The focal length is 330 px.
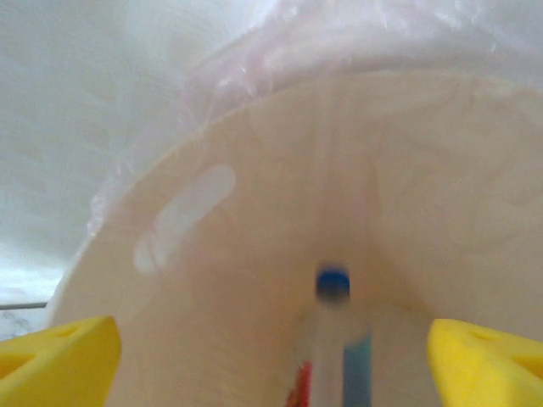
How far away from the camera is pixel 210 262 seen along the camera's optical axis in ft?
0.755

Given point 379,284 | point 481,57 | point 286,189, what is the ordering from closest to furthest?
point 481,57, point 286,189, point 379,284

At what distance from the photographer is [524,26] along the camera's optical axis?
0.152 m

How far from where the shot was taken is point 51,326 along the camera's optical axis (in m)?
0.145

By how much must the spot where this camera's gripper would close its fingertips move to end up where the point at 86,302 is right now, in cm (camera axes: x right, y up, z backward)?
(-9.0, -1.0, -6.6)

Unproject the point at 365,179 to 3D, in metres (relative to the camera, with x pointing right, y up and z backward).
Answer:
(0.070, 0.020, -0.249)

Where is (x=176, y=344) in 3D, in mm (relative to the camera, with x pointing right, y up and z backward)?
(-63, -92, -221)

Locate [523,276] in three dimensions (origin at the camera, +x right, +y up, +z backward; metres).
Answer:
(0.164, -0.046, -0.215)

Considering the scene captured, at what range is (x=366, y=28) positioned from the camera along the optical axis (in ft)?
0.561

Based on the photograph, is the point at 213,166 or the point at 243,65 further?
the point at 213,166

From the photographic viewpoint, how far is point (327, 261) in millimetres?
327

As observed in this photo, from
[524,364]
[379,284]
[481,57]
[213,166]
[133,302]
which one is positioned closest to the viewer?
[524,364]

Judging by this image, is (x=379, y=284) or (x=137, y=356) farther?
(x=379, y=284)

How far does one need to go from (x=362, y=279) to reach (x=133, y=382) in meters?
0.241

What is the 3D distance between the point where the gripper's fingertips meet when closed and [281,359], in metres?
0.281

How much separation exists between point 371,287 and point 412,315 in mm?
52

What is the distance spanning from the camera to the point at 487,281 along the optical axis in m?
0.247

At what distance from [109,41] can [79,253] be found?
117 mm

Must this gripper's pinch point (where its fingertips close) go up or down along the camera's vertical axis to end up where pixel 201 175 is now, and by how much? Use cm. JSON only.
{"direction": "up", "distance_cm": 5.5}

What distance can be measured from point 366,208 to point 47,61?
0.241m

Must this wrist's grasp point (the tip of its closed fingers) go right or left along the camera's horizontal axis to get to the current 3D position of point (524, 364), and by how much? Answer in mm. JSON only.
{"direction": "right", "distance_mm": 53}

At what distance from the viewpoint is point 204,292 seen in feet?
0.789

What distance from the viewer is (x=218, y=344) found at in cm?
26.5

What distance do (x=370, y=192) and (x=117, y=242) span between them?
18.0 cm

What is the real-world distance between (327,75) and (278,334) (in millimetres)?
259

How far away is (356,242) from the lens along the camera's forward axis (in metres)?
0.307

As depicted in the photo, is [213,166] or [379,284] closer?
[213,166]
